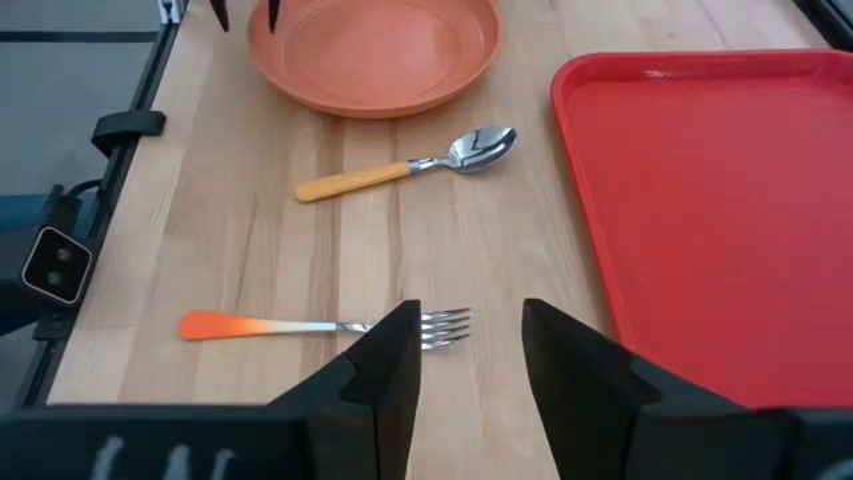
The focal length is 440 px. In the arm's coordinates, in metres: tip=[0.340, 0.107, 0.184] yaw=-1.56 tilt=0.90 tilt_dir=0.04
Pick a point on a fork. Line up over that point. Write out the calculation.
Fork: pixel (320, 327)
Where the gripper would land: (453, 425)
Gap right in the image ≈ -0.089 m
Gap up in the image ≈ 0.061 m
Image right, in the arm's axes = (cos(yaw), sin(yaw)) = (cos(-1.56), sin(-1.56)) = (0.011, -1.000)
Image up, in the arm's axes = (-sin(yaw), cos(yaw)) = (1.000, 0.011)
Move = gap right × image right + gap up × image up = -0.089 × (0.011, -1.000) + 0.061 × (1.000, 0.011) = (0.060, 0.090) m
Goal = tip + move = (0.340, 0.107) + (0.060, 0.090) = (0.400, 0.197) m
Length of the move = √(0.060² + 0.090²) = 0.108 m
Lined up before the move (within 0.02 m)? 0.108 ≥ 0.02, so no
